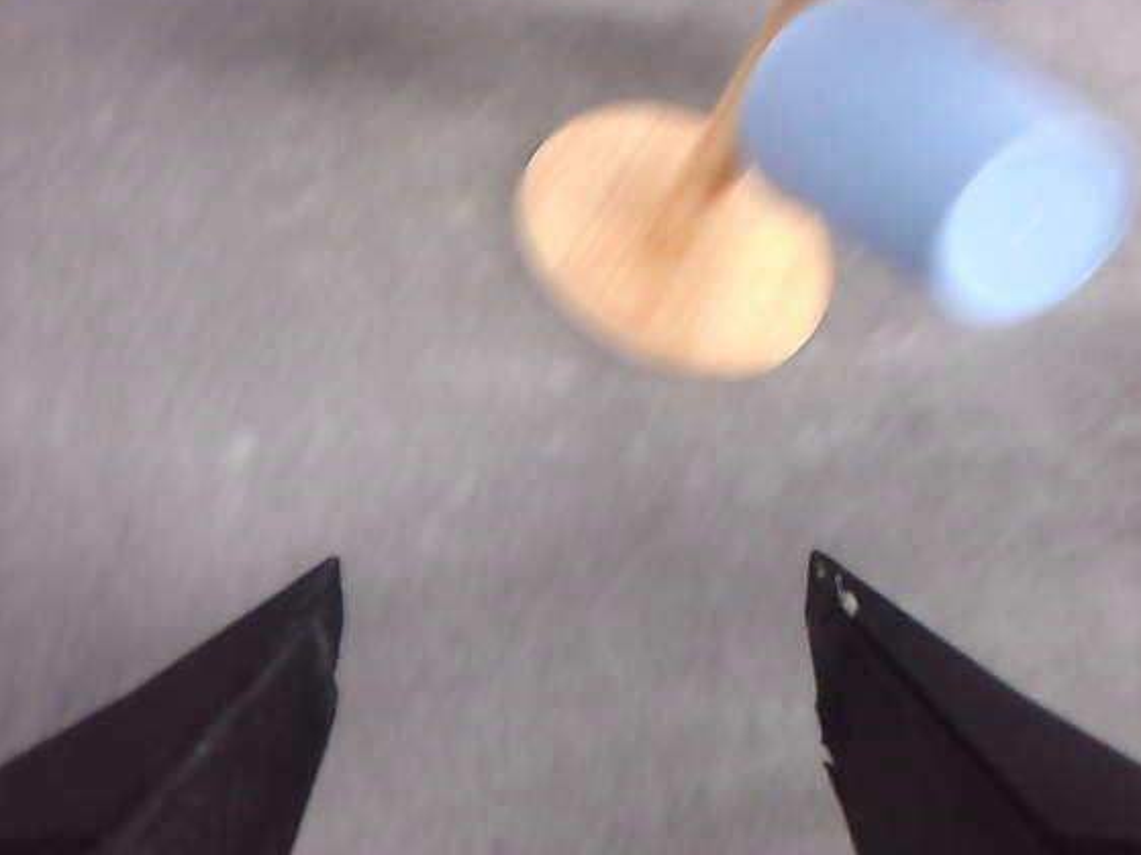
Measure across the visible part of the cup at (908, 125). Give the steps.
Real size ≈ 12.0 cm
Edge pixels: (784, 32), (1097, 268)
Apparent size = √((1097 - 784)² + (268 - 32)²) = 392 px
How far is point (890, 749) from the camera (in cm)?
9.9
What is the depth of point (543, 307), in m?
0.391
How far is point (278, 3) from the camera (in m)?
0.437
